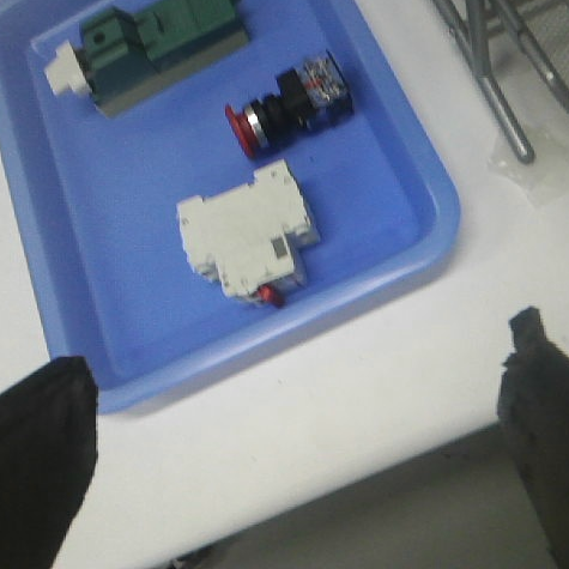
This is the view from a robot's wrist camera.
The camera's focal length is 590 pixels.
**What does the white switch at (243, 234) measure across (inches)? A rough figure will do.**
3

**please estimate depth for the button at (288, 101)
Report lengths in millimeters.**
360

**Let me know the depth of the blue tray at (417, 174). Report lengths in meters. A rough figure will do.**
0.33

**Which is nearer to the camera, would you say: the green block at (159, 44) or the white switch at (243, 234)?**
white switch

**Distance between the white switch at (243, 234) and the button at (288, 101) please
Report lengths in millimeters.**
90

